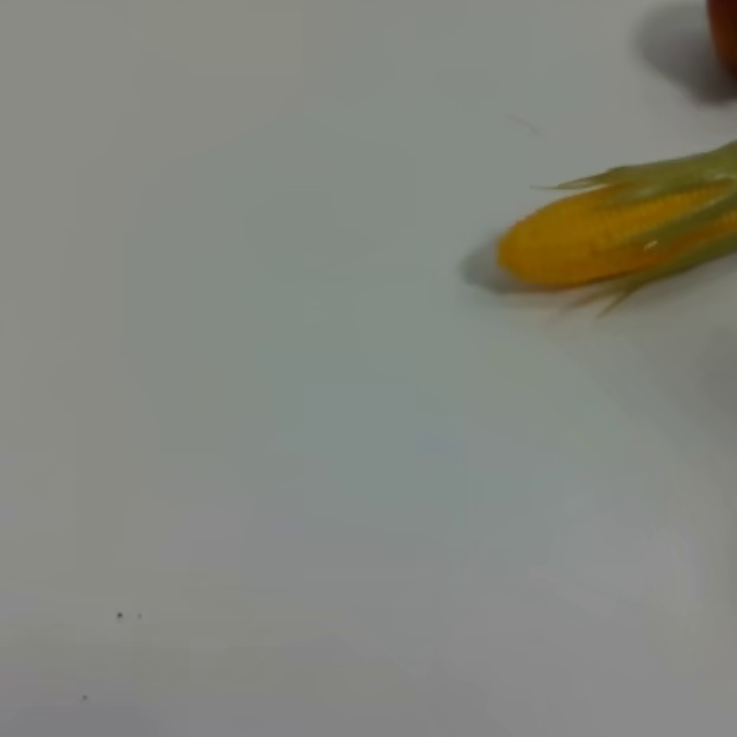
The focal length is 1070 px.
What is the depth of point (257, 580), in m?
0.36
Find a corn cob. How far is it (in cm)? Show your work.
Location: (651, 222)
Opposite edges: (695, 156), (724, 254)
Apparent size = √((724 - 695)² + (254 - 156)²) = 102 px
True size ≈ 4.1 cm
Distance from the camera = focal length · true size / apparent size = 1070 · 4.1 / 102 = 43.0 cm
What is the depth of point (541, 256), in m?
0.42
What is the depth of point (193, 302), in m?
0.44
